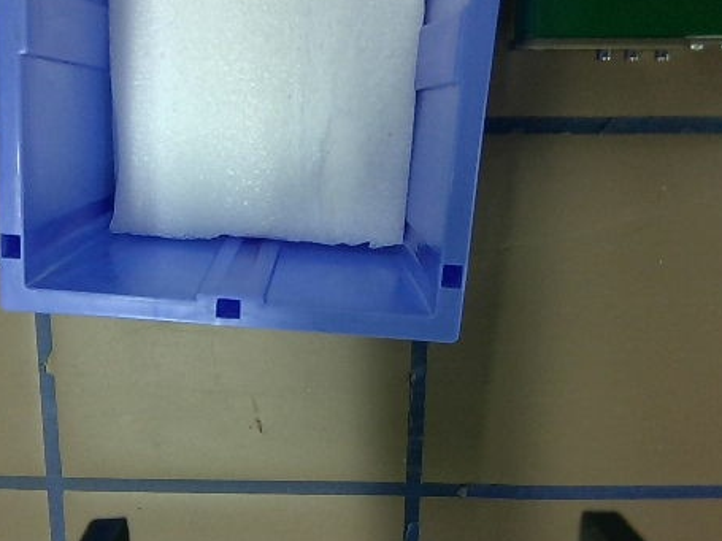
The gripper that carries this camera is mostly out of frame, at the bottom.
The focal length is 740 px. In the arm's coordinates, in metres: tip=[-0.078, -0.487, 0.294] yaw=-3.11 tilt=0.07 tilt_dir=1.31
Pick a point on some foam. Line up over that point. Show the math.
Foam: at (267, 5)
Going straight down, the gripper lands at: (330, 336)
Error right in the image ≈ -0.029 m
Error up in the image ≈ 0.152 m
Image right, in the arm's axes = (cos(yaw), sin(yaw)) = (cos(-3.11), sin(-3.11)) = (-1.000, -0.032)
Image up, in the arm's axes = (-sin(yaw), cos(yaw)) = (0.032, -1.000)
Move = error right × image right + error up × image up = -0.029 × (-1.000, -0.032) + 0.152 × (0.032, -1.000) = (0.034, -0.151) m
Target = tip + move = (-0.078, -0.487) + (0.034, -0.151) = (-0.044, -0.638) m
Distance to move = √(0.034² + (-0.151)²) = 0.155 m
Lined up before moving (within 0.02 m)? 0.155 ≥ 0.02, so no
